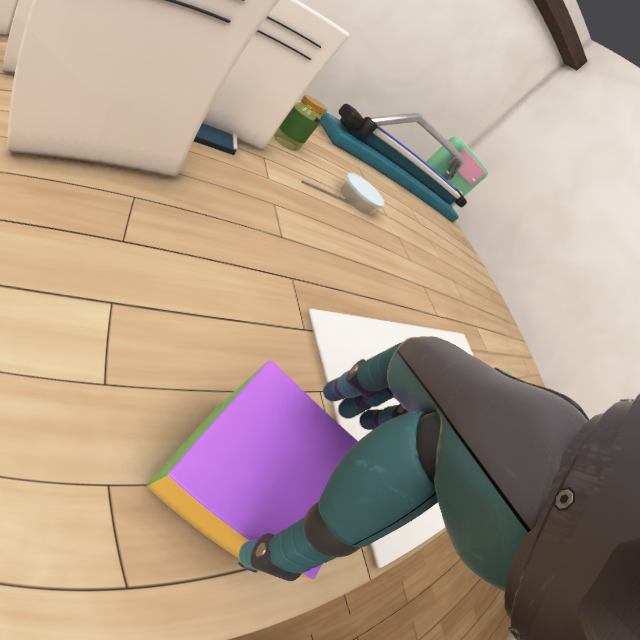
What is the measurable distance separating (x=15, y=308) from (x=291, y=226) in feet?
1.322

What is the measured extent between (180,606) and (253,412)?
0.562ft

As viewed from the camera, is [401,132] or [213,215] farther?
[401,132]

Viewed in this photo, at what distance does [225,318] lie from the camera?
319 millimetres

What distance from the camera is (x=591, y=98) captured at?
1.078 meters

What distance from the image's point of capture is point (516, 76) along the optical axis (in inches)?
52.02

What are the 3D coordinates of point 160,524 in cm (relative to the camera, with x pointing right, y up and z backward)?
(-11.8, -15.2, -17.7)

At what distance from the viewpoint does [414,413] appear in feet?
0.272

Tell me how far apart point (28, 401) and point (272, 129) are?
1.946ft

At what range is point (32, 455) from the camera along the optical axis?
0.141 m

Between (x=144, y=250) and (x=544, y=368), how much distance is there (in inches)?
70.86

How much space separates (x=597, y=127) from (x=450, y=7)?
3.617 feet

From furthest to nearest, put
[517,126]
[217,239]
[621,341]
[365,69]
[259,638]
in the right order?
[517,126] → [365,69] → [621,341] → [259,638] → [217,239]

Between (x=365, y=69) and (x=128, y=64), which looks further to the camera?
(x=365, y=69)

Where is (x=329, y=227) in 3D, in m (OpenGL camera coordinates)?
(0.018, 0.171, -0.564)

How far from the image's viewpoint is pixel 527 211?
1518 millimetres

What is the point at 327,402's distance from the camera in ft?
1.121

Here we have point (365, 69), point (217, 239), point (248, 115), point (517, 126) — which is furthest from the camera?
point (517, 126)

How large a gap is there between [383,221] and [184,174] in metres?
0.513

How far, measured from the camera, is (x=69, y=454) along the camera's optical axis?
0.162 metres

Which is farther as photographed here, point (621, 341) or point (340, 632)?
point (621, 341)

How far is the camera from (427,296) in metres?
0.673

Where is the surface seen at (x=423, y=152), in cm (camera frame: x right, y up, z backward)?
(70.5, 114.1, -184.7)
